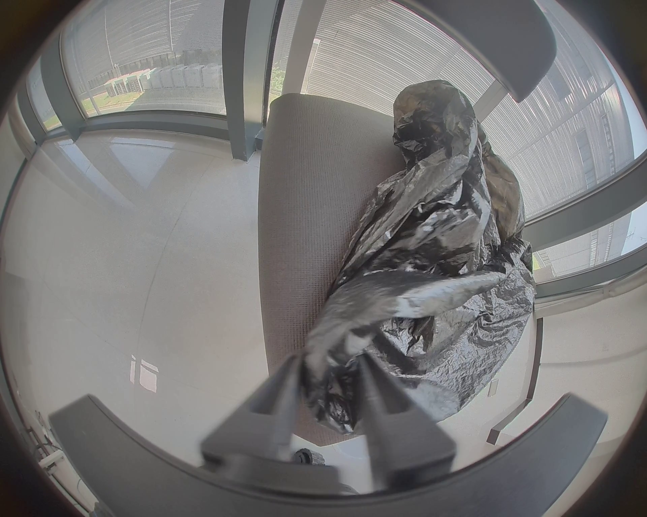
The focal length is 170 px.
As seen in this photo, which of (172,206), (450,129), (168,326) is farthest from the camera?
(172,206)

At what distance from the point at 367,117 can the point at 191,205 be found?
0.61 meters

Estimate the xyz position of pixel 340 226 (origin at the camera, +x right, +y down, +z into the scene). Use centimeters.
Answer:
(1.2, -2.4, 12.8)

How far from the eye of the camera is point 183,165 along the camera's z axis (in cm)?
51.8

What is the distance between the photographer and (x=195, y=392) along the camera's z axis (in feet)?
1.21

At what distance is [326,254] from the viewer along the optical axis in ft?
0.39

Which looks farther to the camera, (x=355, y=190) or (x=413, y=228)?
(x=355, y=190)

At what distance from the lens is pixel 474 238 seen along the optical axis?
0.10m

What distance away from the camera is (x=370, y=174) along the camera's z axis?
0.15 m

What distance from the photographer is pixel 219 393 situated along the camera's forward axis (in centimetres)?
39.1

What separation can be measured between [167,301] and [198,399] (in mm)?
318

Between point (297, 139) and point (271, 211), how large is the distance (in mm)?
79

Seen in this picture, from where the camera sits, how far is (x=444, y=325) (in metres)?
0.10

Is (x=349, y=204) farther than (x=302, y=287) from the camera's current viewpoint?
Yes

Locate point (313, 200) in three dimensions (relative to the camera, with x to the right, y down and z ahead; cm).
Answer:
(-0.8, -4.5, 12.9)

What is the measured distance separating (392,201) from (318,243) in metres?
0.06

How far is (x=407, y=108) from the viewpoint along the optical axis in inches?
5.31

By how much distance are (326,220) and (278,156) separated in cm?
7.9

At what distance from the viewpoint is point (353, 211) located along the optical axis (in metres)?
0.13

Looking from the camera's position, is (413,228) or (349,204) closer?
(413,228)

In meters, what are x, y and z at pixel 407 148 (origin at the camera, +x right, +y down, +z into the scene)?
(0.086, -0.115, 0.151)

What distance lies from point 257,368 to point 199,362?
18.0cm

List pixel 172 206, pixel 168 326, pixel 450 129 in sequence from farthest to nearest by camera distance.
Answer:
pixel 172 206, pixel 168 326, pixel 450 129
